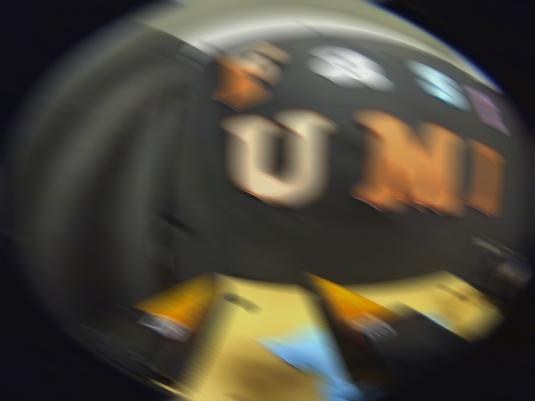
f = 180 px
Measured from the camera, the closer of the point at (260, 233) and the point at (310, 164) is the point at (310, 164).
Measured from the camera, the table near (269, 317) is 45.1 cm away.
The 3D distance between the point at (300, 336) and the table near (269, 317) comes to 14.0 cm.
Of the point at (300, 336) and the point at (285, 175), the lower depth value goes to the point at (300, 336).
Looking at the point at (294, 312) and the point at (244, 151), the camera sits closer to the point at (294, 312).
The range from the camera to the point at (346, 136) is 49.0 cm.
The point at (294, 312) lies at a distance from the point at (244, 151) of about 66.0 cm.
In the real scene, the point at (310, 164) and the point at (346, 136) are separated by 15.6 cm, point to point.
